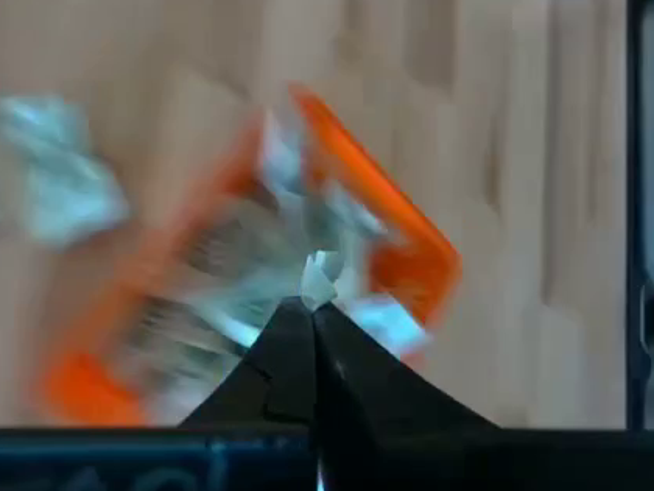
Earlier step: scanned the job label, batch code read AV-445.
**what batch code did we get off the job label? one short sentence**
The batch code was AV-445.

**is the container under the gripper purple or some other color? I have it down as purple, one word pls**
Orange

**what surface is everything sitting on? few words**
Light wood-grain surface

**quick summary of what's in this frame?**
A blurry wrist-cam view of dark gripper fingers over an orange container of crumpled pale pieces, with another crumpled piece lying off to the left.

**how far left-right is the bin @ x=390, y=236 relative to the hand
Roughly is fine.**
right: 5cm

